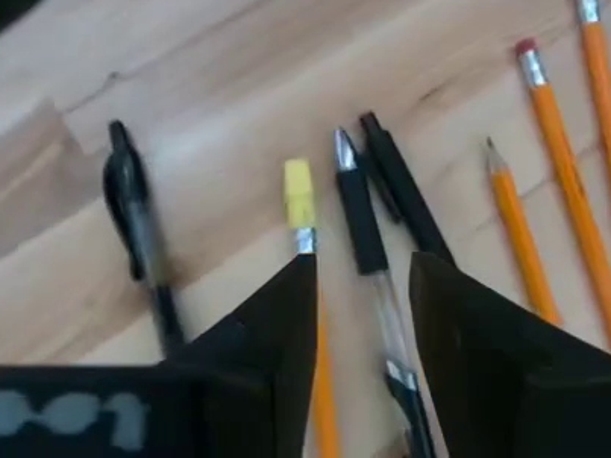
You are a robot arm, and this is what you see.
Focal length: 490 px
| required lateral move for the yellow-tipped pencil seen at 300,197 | Left. |
